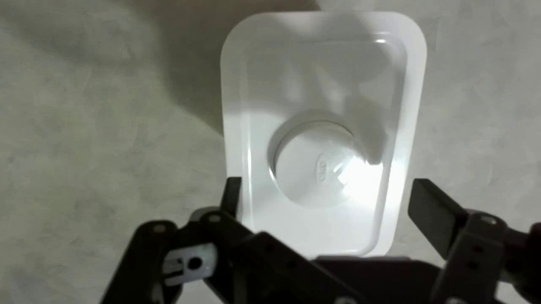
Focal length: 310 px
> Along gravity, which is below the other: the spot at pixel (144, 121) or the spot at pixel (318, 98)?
the spot at pixel (144, 121)
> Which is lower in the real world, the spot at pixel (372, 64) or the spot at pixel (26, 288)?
the spot at pixel (26, 288)
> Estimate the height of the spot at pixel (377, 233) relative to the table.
0.165 m
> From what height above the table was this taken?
0.323 m
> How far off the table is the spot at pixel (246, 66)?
0.160 m
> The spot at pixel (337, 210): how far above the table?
0.166 m
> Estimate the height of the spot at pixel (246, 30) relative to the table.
0.160 m
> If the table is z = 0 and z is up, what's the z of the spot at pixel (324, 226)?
0.167 m
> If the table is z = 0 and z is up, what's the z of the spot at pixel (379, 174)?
0.164 m
